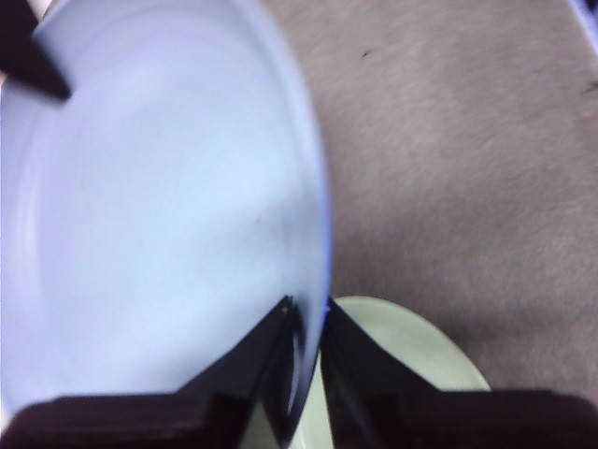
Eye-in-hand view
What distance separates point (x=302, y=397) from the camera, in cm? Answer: Approximately 11.5 cm.
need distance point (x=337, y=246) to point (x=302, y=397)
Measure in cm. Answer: Approximately 23.4 cm.
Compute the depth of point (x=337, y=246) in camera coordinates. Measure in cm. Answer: Approximately 34.6 cm.
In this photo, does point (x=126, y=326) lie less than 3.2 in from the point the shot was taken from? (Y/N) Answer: N.
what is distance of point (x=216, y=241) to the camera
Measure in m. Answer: Approximately 0.161 m.
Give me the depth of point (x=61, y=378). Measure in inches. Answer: Approximately 7.6 in.
